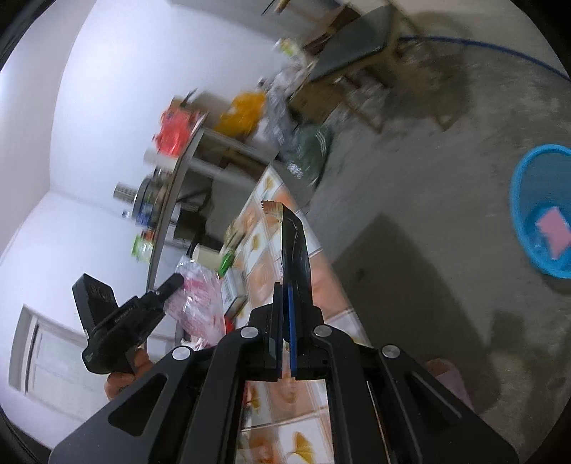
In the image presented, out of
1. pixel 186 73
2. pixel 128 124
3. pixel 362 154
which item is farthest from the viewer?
pixel 128 124

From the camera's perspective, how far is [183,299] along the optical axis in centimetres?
24.1

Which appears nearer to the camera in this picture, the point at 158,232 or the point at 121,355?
the point at 121,355

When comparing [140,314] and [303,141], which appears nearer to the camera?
[140,314]

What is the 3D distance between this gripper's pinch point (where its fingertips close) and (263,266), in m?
0.270

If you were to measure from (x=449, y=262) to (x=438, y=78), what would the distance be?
0.810 metres

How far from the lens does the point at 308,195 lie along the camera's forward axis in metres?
1.244

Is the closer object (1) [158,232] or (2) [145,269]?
(1) [158,232]

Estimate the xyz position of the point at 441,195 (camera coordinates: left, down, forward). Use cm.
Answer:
(-51.1, -12.9, 56.6)

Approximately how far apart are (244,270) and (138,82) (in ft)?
7.431

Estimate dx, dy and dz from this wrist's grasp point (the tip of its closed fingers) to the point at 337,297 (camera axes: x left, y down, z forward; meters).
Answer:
(-0.063, 0.036, 0.117)

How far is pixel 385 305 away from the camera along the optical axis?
25.53 inches

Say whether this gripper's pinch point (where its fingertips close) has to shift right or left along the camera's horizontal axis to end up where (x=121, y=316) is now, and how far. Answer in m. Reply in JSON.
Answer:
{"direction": "left", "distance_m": 0.179}

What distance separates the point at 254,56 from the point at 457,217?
2063 millimetres

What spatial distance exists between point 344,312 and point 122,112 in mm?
2579

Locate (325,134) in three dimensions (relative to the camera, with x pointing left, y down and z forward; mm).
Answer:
(-251, -602, 1195)

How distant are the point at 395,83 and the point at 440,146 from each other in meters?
0.526

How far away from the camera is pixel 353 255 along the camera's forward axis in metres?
0.845

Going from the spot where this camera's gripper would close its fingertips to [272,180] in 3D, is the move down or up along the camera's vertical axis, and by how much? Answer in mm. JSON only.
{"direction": "up", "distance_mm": 162}

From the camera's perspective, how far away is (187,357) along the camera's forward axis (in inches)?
2.45

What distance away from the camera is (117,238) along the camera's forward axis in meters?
2.087

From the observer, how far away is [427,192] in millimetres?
620

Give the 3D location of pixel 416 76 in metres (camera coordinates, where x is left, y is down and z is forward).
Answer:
(-0.647, -0.773, 0.706)

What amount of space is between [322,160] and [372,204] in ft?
1.609

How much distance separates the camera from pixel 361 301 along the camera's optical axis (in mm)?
742

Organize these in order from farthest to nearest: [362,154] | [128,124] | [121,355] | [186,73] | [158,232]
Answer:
[128,124], [186,73], [158,232], [362,154], [121,355]

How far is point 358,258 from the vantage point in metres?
0.817
